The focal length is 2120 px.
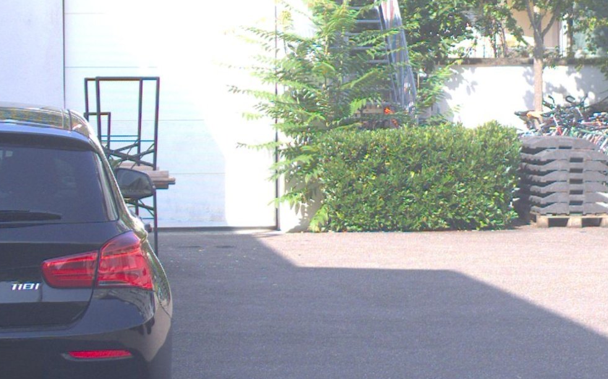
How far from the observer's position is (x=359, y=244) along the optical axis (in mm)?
20327

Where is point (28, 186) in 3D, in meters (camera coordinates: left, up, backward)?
(1.07, 0.01, -8.26)

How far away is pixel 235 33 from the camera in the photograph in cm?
2437

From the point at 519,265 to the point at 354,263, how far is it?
55.2 inches

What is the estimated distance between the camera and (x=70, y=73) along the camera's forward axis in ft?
77.0

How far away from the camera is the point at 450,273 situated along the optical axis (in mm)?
17072

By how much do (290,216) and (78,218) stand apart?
664 inches

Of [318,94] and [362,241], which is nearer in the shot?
[362,241]

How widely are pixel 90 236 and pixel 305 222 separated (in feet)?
52.9

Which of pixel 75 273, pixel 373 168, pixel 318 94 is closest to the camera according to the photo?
pixel 75 273

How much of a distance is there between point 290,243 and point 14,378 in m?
12.8

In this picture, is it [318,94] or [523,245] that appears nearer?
[523,245]

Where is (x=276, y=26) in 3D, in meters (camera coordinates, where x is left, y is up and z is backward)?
(0.32, 1.86, -24.36)

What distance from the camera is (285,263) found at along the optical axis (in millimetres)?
18019

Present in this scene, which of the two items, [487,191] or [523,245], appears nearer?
[523,245]

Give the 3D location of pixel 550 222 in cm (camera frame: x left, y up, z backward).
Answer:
(-268, -36, -2303)

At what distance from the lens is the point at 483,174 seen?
2194 centimetres

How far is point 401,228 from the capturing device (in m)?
22.1

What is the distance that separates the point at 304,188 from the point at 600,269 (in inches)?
260

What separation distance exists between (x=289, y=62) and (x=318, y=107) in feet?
3.25

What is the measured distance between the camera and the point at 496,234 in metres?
21.6

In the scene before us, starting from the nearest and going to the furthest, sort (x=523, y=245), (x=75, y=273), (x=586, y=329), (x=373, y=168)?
1. (x=75, y=273)
2. (x=586, y=329)
3. (x=523, y=245)
4. (x=373, y=168)

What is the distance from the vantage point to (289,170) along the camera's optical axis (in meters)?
24.5
